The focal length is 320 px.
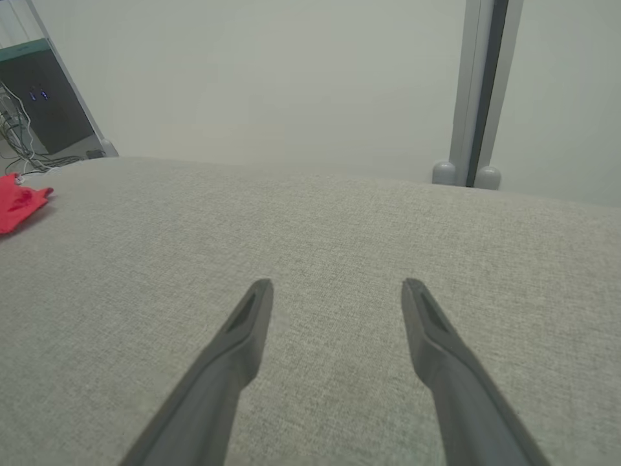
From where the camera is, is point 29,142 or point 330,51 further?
point 29,142

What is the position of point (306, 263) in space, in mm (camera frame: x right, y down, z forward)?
(-3, 19, 195)

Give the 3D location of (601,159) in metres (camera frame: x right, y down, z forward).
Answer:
(0.423, -0.108, 0.438)

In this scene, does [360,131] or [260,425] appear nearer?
[260,425]

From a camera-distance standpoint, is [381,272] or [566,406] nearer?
[566,406]

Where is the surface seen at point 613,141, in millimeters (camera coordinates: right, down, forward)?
(423, -130, 420)

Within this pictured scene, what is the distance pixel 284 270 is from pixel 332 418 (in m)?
0.09

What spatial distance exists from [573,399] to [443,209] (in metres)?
0.15

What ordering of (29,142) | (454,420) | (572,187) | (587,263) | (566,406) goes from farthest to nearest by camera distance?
(29,142) > (572,187) > (587,263) > (566,406) > (454,420)

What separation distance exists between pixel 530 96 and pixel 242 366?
0.54m

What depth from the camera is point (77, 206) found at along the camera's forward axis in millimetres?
326

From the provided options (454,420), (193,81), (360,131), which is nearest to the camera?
(454,420)

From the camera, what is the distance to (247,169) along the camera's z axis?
36.9 centimetres

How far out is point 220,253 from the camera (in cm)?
21.7

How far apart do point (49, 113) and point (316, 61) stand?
1976mm

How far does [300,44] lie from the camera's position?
0.57 m

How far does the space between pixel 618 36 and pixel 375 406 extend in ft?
1.72

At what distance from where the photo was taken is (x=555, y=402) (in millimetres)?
106

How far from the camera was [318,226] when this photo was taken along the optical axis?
22.8 centimetres

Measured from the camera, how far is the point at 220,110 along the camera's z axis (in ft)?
2.43

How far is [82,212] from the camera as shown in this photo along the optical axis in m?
0.31

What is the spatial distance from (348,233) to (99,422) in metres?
0.16

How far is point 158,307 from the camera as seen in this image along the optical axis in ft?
0.60
